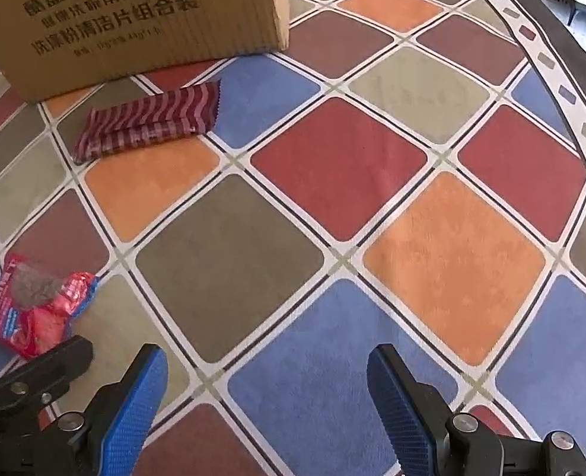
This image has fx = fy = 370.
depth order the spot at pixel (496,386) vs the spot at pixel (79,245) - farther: The spot at pixel (79,245).
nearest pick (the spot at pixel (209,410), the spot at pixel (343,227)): The spot at pixel (209,410).
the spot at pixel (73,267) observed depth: 16.6 cm.
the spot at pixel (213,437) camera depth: 12.3 cm.
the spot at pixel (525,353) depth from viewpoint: 12.2 cm.
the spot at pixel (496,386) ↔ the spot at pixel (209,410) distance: 11.3 cm.
